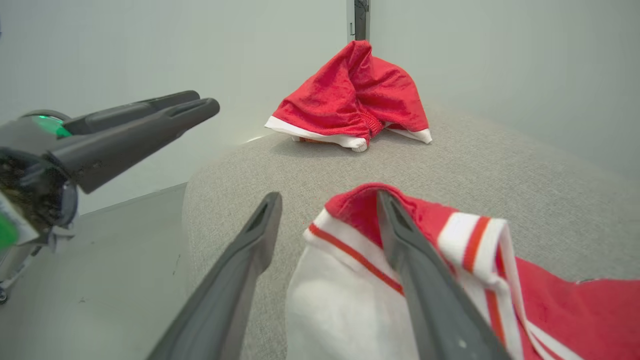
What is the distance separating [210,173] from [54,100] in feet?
1.727

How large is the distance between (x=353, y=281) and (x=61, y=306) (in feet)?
2.390

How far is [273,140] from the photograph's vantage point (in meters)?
0.428

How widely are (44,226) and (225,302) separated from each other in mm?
112

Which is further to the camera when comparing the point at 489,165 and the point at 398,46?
the point at 398,46

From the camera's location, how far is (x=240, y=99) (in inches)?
29.45

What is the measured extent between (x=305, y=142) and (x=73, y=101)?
0.620 m

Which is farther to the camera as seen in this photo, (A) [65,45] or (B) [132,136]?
(A) [65,45]

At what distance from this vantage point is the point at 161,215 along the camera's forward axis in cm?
79.0

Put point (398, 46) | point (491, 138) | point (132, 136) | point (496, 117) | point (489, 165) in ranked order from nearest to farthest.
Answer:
point (132, 136), point (489, 165), point (491, 138), point (496, 117), point (398, 46)

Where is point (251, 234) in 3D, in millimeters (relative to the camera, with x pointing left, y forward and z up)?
(24, 86, -19)

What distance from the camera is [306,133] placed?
1.100ft

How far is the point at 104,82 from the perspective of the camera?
0.585m

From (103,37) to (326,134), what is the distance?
0.610 metres

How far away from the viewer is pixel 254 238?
0.276 ft

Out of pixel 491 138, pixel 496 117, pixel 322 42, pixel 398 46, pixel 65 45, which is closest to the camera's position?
pixel 491 138

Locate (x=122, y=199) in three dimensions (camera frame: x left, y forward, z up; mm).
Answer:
(614, 757, -63)

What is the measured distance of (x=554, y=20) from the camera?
48.6 centimetres

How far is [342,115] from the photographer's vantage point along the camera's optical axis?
12.81 inches

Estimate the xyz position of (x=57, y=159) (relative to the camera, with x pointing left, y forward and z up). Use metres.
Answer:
(0.113, 0.102, 0.009)

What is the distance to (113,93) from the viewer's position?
605 mm

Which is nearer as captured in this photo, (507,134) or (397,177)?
(397,177)

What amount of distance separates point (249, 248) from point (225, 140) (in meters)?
0.785
